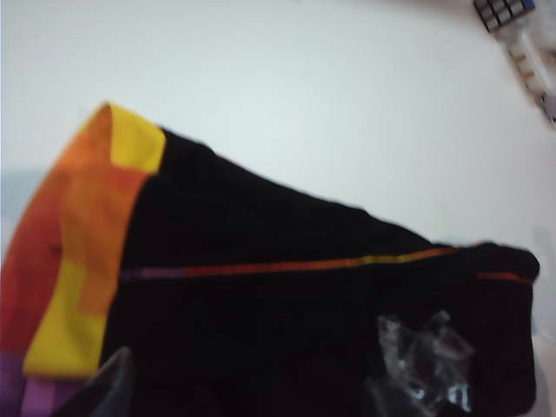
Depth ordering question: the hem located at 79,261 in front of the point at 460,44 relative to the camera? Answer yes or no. yes
